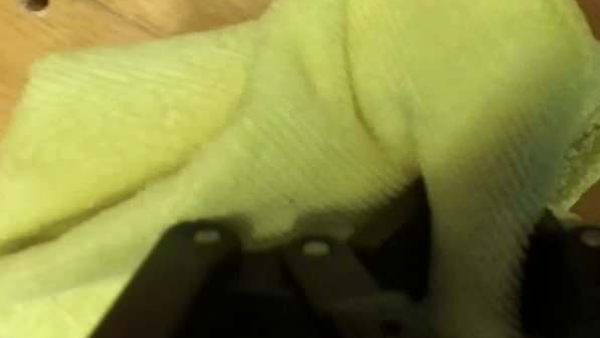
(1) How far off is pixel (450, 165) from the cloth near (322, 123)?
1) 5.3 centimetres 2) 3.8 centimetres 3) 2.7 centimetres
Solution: 3) 2.7 centimetres
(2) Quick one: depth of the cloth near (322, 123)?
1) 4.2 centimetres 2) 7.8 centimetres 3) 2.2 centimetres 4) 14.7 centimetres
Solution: 4) 14.7 centimetres
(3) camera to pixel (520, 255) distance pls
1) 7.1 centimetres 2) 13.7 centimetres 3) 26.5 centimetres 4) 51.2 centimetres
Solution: 2) 13.7 centimetres
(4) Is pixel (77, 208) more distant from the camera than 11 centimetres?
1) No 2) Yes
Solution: 2) Yes
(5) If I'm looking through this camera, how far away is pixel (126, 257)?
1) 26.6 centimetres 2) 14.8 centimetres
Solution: 2) 14.8 centimetres
